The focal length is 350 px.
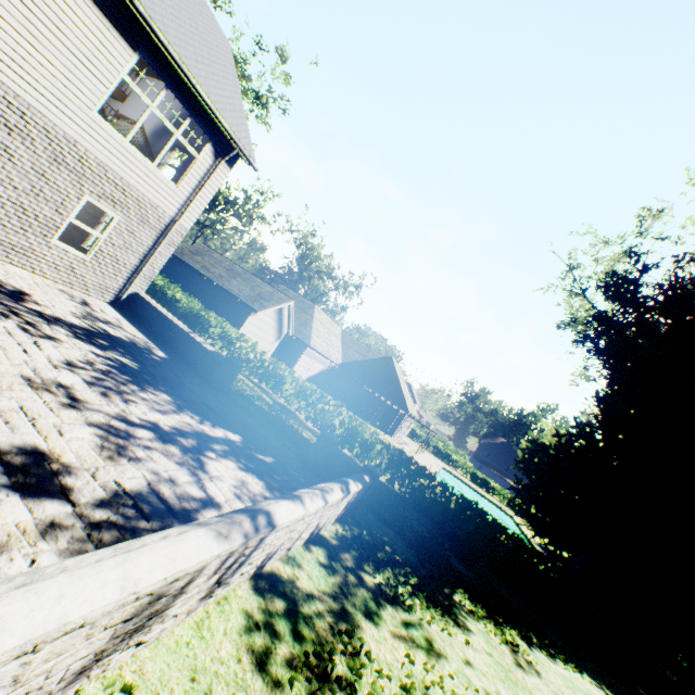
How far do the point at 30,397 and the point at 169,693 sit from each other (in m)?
3.90

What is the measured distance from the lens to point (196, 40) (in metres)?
11.0

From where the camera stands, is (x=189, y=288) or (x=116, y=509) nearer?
(x=116, y=509)

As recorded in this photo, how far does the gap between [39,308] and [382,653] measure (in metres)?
8.91

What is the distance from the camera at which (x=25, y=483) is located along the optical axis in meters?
3.28

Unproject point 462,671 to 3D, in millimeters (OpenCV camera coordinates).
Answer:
(1651, 4671, 5008)

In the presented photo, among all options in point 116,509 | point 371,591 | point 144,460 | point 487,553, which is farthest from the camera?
point 487,553

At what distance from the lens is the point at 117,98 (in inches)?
587

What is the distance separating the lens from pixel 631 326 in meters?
18.1

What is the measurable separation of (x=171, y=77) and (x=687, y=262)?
20.2 meters

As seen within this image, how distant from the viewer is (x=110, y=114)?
15.4m

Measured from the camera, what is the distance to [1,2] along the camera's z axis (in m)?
6.75

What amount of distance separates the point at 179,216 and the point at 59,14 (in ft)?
16.7

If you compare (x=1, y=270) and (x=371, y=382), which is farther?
(x=371, y=382)

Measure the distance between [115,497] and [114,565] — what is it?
2.12m

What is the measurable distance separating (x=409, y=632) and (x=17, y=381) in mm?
6482

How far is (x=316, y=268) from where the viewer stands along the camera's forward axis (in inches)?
2355

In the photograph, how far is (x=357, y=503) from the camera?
802 centimetres

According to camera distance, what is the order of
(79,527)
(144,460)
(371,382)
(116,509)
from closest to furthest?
(79,527) → (116,509) → (144,460) → (371,382)

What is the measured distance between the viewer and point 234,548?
3068mm

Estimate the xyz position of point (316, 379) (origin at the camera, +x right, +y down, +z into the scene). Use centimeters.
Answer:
(-355, 367, 3981)

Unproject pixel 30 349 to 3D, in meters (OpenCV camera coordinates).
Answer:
(-5.12, 0.03, 5.62)

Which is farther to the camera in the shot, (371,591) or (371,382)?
(371,382)
